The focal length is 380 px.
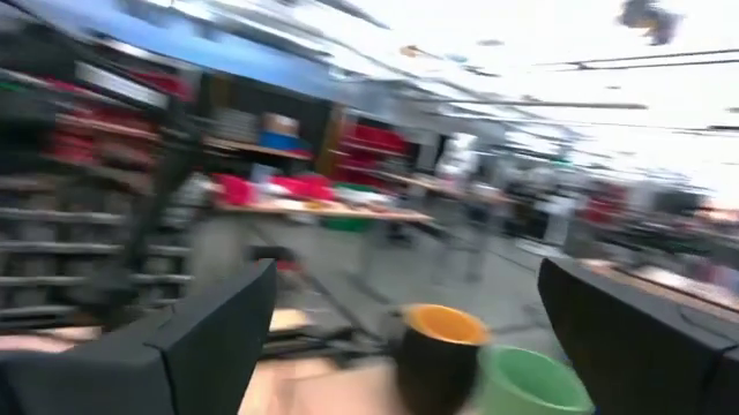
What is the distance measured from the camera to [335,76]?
5253 millimetres

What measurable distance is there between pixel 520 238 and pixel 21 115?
5.51m

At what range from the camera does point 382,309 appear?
2951mm

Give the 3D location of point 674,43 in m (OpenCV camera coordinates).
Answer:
(3.126, -1.707, 3.791)

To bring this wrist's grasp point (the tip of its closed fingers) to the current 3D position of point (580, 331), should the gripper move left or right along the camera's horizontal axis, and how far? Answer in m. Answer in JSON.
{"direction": "right", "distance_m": 0.039}

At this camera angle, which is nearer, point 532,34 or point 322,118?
point 532,34

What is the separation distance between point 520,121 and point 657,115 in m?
1.56

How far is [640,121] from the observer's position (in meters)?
4.40

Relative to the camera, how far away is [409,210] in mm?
3260

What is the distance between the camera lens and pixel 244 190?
7.148ft

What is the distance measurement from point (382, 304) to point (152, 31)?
13.377 feet

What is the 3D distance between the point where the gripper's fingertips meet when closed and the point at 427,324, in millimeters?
349

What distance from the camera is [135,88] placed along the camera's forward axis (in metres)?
0.50

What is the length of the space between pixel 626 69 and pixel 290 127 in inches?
155.66

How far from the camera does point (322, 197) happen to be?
2.72 metres

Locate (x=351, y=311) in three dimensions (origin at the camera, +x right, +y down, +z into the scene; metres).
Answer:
(-0.147, 0.776, 2.805)

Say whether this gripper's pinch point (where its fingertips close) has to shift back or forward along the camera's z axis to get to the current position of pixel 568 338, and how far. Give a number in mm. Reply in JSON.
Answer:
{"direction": "back", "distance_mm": 18}

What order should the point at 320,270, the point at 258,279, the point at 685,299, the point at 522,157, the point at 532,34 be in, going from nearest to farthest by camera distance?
the point at 258,279
the point at 685,299
the point at 320,270
the point at 532,34
the point at 522,157

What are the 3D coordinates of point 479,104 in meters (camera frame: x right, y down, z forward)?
(1.582, -1.524, 5.413)

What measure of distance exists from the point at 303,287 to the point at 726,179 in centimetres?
453.3

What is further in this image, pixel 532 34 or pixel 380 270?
pixel 532 34

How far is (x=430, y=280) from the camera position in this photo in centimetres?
379.0

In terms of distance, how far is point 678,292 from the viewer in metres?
2.03

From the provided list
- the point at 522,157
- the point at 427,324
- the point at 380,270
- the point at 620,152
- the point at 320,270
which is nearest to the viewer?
the point at 427,324

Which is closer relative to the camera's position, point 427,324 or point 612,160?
point 427,324

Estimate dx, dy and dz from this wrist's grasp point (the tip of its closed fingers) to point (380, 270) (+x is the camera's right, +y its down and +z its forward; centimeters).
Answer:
(8.5, 60.9, 370.1)

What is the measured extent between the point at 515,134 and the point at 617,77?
1.37 metres
